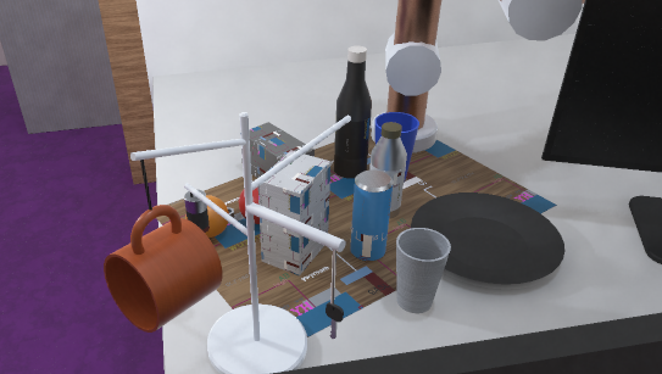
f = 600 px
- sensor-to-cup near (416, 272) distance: 31 in
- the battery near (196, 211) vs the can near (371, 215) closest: The battery
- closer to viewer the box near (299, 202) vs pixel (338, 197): The box near (299, 202)
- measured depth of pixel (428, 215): 39 in
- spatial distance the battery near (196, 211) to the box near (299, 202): 6 in
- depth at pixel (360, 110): 40 in
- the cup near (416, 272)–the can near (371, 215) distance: 5 in
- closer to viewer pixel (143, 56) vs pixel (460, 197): Pixel (460, 197)
